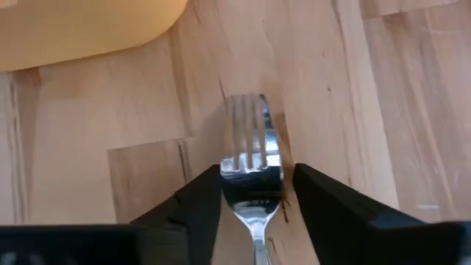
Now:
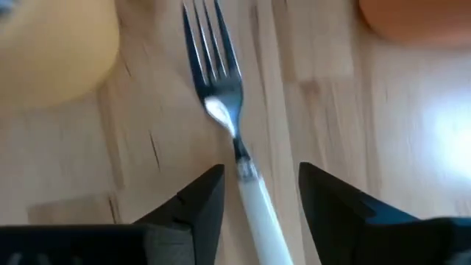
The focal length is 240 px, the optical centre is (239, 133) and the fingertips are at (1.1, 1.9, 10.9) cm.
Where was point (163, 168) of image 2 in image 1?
[232, 112]
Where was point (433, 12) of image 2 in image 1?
out of view
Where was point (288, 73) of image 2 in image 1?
[369, 10]
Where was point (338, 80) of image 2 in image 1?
[433, 9]
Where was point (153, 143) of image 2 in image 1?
[221, 86]
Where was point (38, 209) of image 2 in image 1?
[117, 153]
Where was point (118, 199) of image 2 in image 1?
[187, 143]
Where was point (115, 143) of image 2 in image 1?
[185, 87]
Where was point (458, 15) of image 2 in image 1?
out of view
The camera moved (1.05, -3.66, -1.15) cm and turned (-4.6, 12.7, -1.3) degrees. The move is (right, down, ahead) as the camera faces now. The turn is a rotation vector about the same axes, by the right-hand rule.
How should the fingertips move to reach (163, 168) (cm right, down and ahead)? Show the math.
Match in image 1: (232, 112)
Lens distortion: small
With the camera's turn undone = (232, 112) rotated by (4.6, -12.7, 1.3) degrees = (178, 91)
Shift in y = 91 − 168 = -77 px
Pixels from centre = 91 − 133 = -42 px
Depth = (focal length × move down − pixels from centre × move ahead) ÷ shift = (240 × (-3.66) − (-42) × (-1.15)) ÷ (-77) = (-878.4 − 48.3) ÷ (-77) = -926.7 ÷ (-77) = 12.0 cm
Right of the camera = (x − centre x) × depth ÷ focal length = (163 − 239) × 12.0 ÷ 240 = -3.8 cm
Down from the camera = (y − centre y) × depth ÷ focal length = (168 − 133) × 12.0 ÷ 240 = 1.8 cm
From the fingertips = (right, down, depth) − fingertips = (-3.8, 1.8, 12.0) − (1.1, 1.9, 10.9) = (-4.9, -0.1, 1.1) cm
Would closing now pinch that exact spot? maybe
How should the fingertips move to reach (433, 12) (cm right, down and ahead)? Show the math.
Match in image 1: out of view, so can't triangulate
Depth ≈ 9.9 cm
Right of the camera = (x − centre x) × depth ÷ focal length = (433 − 239) × 9.9 ÷ 240 = 8.0 cm
Down from the camera = (y − centre y) × depth ÷ focal length = (12 − 133) × 9.9 ÷ 240 = -5.0 cm
From the fingertips = (right, down, depth) − fingertips = (8.0, -5.0, 9.9) − (1.1, 1.9, 10.9) = (6.9, -6.9, -1.0) cm
Would closing now pinch that exact spot? no
